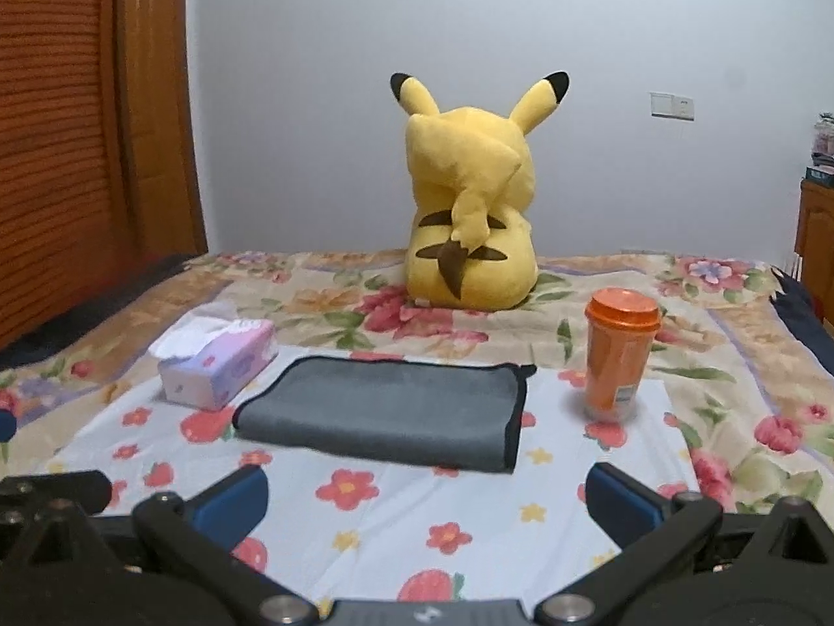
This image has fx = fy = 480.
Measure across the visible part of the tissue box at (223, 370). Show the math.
Physical size ≈ 7.5 cm
Edges: (210, 341), (235, 396)
Size in pixels = √((235 − 210)² + (396 − 341)²) = 60 px
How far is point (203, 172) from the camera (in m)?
1.915
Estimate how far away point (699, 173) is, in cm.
153.0
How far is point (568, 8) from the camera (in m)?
1.359
